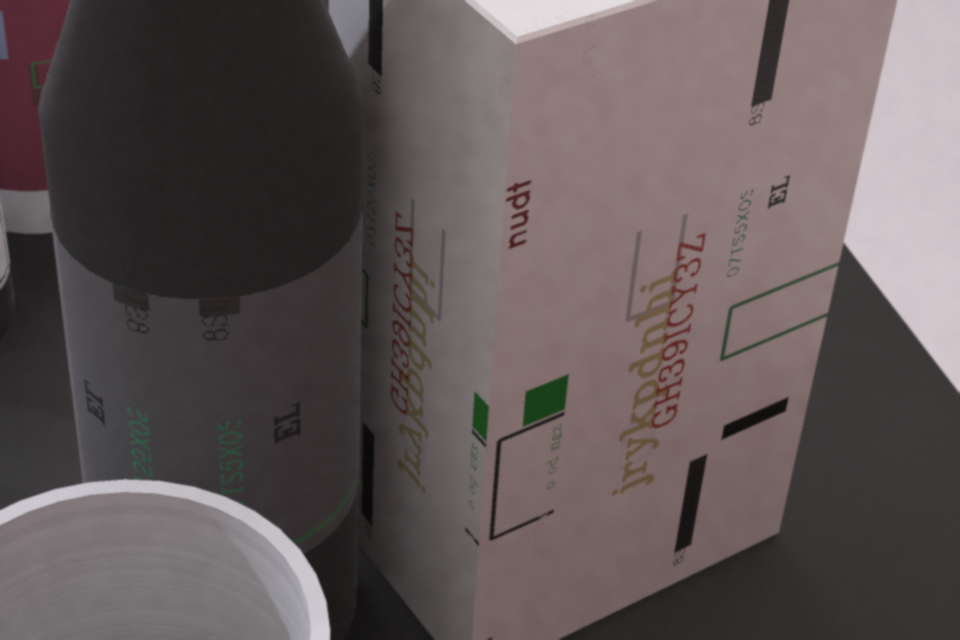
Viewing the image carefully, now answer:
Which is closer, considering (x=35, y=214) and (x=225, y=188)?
(x=225, y=188)

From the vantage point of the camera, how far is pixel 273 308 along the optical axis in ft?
1.150

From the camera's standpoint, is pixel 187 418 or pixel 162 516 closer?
pixel 162 516

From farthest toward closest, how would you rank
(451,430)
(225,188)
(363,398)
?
(363,398), (451,430), (225,188)

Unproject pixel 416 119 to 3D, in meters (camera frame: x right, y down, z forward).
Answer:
(-0.012, -0.038, 0.356)

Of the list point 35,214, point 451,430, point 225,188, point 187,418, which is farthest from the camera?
point 35,214

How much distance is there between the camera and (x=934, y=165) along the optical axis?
223.1 cm

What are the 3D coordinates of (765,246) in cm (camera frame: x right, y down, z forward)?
(5.9, -1.5, 39.0)

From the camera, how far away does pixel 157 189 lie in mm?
329

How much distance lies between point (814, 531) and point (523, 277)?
149mm

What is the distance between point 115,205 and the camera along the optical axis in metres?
0.334

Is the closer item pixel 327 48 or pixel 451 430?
pixel 327 48

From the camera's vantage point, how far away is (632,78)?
0.337m

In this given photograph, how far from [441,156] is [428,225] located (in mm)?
19

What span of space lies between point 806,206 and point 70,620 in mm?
169

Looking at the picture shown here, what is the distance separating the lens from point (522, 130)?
32.9cm

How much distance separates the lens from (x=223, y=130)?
326mm

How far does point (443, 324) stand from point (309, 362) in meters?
0.028

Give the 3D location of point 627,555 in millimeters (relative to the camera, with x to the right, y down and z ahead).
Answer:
(34, 54, 431)

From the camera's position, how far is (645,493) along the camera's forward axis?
0.420 m

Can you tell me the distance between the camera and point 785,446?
17.41 inches

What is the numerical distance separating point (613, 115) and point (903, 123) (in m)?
2.026

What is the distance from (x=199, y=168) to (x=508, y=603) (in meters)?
0.136
